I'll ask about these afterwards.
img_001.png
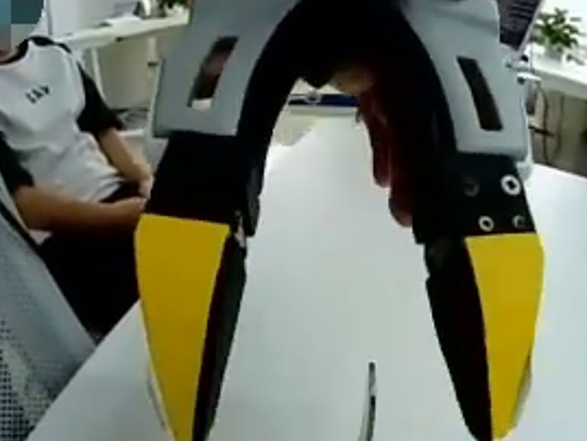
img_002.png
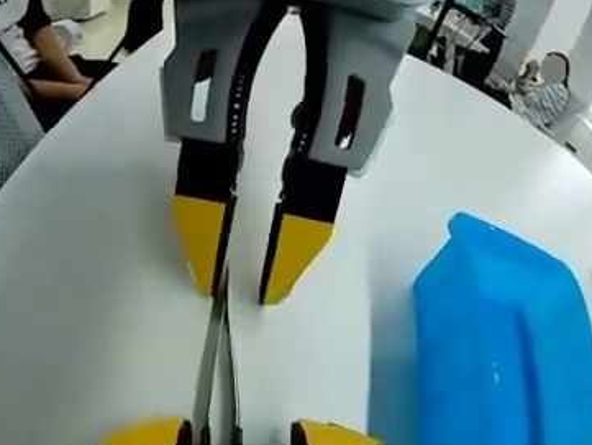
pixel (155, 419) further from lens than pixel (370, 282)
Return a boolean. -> False
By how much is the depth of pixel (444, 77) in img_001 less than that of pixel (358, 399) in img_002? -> 0.9 inches.
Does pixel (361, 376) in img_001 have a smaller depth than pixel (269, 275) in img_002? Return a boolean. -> False
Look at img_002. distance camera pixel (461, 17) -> Roughly 63.3 inches.
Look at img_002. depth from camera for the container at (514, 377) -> Roughly 6.8 inches.
